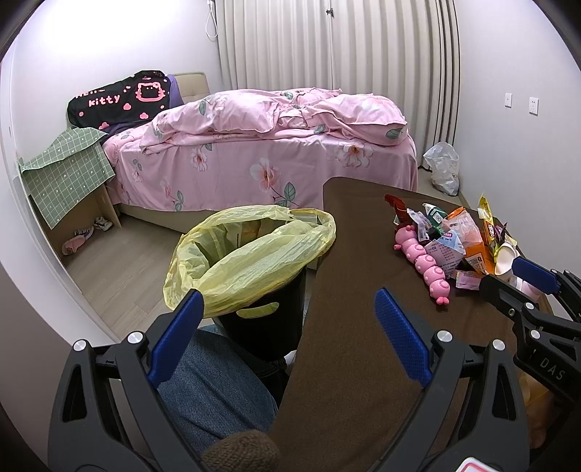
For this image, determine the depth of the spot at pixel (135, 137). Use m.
1.084
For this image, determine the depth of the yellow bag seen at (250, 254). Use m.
0.293
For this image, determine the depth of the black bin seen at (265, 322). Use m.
0.327
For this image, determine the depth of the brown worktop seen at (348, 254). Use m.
0.318
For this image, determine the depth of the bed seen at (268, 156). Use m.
0.711
